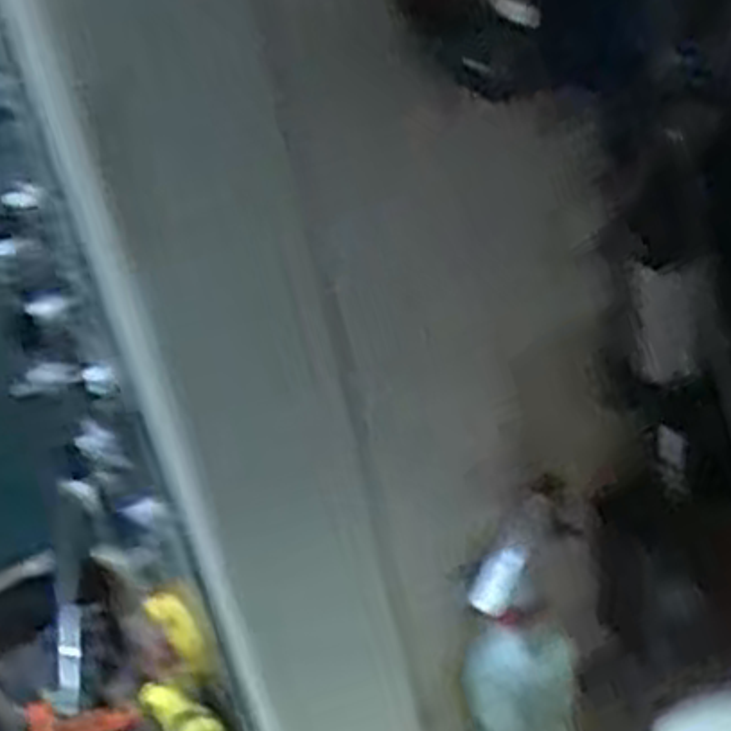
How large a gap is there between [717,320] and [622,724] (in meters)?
0.39

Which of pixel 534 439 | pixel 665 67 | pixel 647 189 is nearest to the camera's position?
pixel 665 67

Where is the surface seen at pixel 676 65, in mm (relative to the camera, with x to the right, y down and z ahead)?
(148, -143, 633)

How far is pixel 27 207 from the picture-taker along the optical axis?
708 millimetres

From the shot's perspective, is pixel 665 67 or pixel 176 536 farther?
pixel 176 536

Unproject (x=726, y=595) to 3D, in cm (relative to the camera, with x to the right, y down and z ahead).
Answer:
(25.7, 16.4, 93.2)

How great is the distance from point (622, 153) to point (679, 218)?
0.212ft

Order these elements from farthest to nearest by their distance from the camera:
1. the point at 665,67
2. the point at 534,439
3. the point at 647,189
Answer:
the point at 534,439, the point at 647,189, the point at 665,67

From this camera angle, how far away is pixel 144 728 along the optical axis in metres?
0.90

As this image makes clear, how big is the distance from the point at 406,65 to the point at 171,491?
316 millimetres

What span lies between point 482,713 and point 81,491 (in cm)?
31.7

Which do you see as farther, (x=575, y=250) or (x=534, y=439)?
(x=534, y=439)

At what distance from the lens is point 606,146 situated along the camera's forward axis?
669 mm

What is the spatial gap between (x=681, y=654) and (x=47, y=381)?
0.49 meters

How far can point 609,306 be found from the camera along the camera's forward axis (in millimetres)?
762

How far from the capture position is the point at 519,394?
0.80m

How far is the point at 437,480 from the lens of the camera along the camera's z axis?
84.7 cm

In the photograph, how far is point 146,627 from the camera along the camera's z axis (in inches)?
33.72

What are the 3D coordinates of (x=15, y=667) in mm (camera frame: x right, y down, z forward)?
(-269, 234, 1068)

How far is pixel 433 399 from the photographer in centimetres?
81.0

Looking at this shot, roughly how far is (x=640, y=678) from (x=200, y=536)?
367 millimetres

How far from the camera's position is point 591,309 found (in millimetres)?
765
